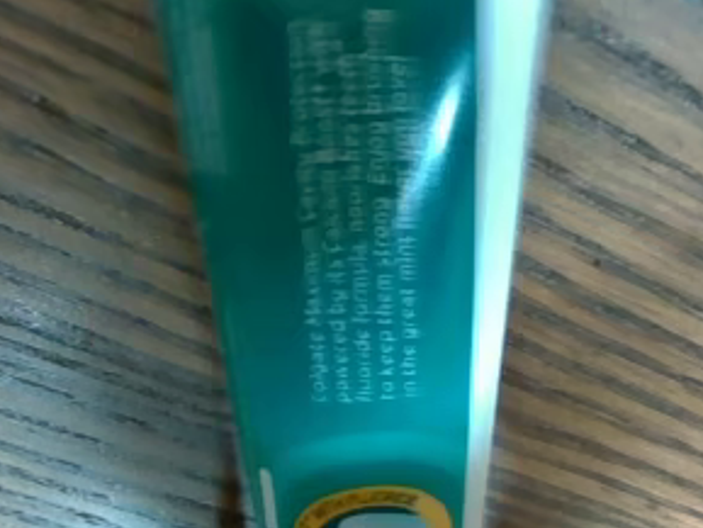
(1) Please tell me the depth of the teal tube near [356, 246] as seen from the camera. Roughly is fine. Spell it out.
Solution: three inches
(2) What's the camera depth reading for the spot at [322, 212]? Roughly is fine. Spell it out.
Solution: three inches
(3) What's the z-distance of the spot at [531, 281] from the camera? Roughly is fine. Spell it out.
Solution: three inches
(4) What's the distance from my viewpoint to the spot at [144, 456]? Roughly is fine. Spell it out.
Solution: three inches
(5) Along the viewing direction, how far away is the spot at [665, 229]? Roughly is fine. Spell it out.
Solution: three inches
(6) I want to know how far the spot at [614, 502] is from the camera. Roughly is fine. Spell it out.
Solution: three inches
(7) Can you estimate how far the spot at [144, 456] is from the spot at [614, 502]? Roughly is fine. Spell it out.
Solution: two inches
